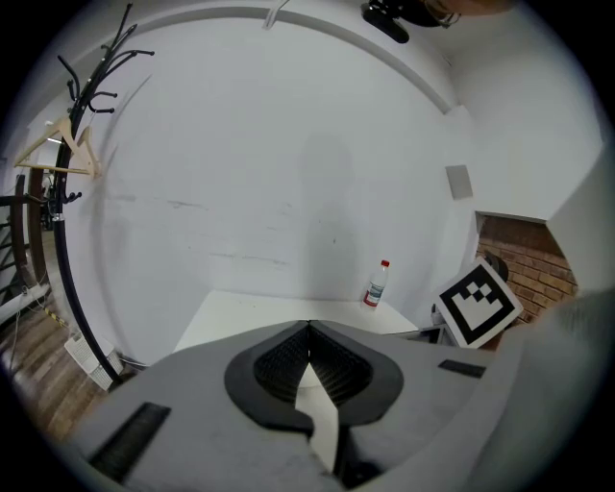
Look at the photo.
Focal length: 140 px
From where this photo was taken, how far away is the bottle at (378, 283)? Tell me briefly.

I'd say 54.5 centimeters.

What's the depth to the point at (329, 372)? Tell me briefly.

Depth: 7.5 centimeters.

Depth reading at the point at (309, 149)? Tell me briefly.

Close to 48.6 centimeters.

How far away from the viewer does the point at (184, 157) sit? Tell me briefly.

Somewhere near 37.6 centimeters.

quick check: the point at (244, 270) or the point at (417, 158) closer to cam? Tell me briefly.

The closer one is the point at (244, 270).

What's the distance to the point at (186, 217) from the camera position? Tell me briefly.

It's 42.2 centimeters away.

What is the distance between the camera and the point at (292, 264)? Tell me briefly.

It's about 55.1 centimeters away.

